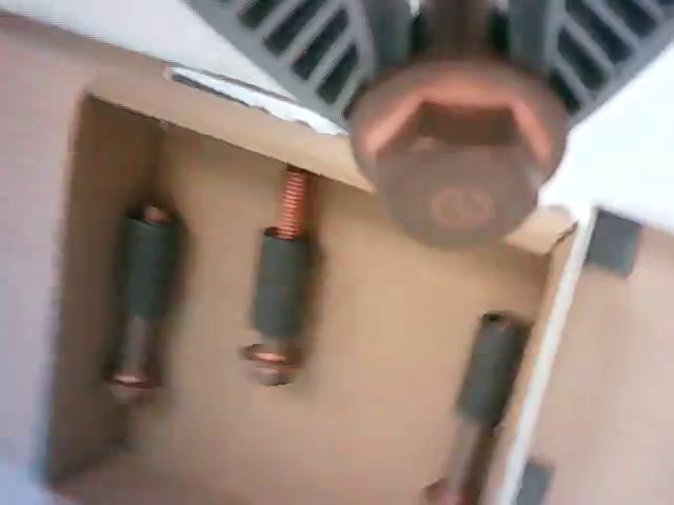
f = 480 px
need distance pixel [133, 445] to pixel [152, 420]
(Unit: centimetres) Best guess: 2.2 centimetres.
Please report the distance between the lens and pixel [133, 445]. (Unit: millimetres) Maybe 295 millimetres.
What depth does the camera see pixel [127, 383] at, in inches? Estimated at 10.8 inches.
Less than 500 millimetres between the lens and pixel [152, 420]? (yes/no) yes
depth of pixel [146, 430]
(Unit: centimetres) It's 29.2 centimetres away.
